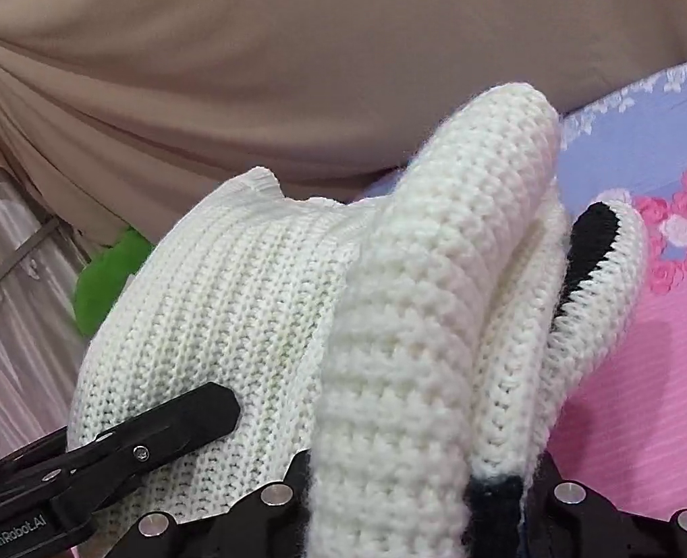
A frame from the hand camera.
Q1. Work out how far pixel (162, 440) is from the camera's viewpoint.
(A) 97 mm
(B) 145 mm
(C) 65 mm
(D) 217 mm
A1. A

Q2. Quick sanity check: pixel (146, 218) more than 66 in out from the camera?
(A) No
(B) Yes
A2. A

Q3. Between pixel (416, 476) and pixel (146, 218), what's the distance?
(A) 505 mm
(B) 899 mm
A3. B

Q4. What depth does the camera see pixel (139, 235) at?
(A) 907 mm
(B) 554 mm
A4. A

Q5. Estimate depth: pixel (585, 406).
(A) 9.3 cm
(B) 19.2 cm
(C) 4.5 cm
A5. B

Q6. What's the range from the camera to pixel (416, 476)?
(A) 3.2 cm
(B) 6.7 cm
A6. B

